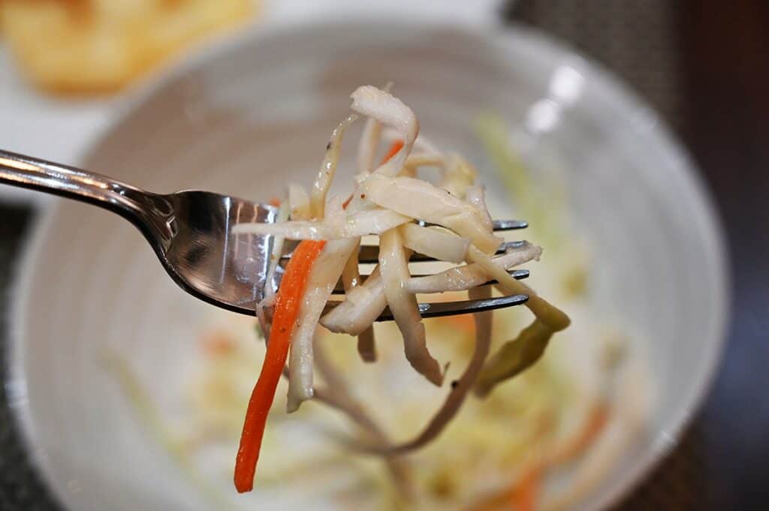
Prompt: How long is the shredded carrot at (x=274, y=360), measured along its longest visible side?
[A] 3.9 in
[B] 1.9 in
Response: B

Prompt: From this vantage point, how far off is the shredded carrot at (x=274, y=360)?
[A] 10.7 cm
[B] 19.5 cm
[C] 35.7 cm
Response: B

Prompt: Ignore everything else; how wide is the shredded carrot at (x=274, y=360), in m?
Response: 0.003 m

